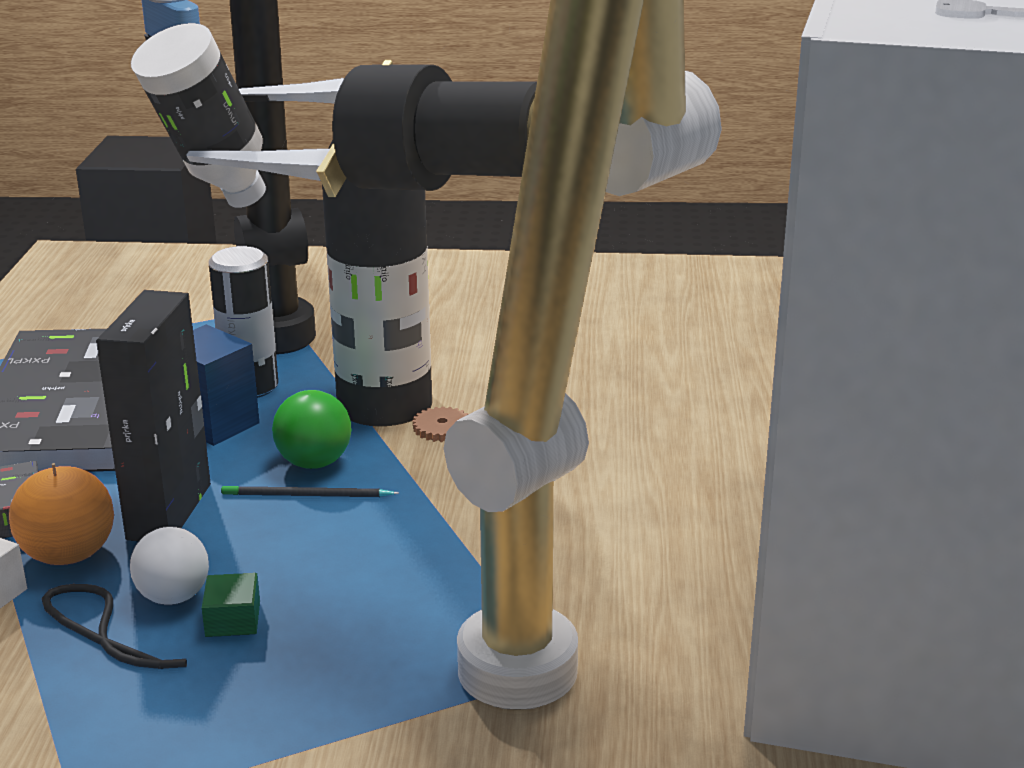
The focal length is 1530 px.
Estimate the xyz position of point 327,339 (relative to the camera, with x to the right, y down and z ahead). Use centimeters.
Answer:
(-18.5, -4.5, 152.7)

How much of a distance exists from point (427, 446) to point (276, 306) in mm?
252

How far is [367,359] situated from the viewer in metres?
1.34

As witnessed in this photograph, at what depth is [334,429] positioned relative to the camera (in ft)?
4.17

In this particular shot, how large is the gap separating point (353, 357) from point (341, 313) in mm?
41

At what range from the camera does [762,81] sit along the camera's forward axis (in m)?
3.69

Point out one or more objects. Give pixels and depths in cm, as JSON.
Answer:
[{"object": "can", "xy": [246, 307], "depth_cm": 137.0}]

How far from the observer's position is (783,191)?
3.82m

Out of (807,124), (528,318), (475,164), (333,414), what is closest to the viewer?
(807,124)

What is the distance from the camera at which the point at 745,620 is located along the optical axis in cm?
111.1

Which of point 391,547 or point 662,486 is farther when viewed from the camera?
point 662,486

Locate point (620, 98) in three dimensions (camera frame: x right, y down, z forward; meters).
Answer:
(0.058, -0.153, 0.820)

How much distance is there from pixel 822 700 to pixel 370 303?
0.54 metres

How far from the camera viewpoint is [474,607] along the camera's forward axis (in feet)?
3.70

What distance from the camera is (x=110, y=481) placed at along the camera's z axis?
1.29 m

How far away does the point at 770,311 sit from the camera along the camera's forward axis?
62.19 inches

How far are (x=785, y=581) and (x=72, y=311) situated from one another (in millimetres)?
928

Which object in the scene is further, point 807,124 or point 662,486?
point 662,486
